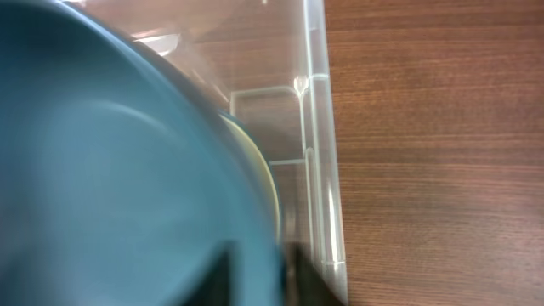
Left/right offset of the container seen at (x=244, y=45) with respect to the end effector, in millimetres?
28 mm left
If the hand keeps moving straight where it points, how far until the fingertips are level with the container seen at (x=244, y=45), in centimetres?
24.0 cm
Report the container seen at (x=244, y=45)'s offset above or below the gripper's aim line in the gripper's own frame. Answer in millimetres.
53 mm up
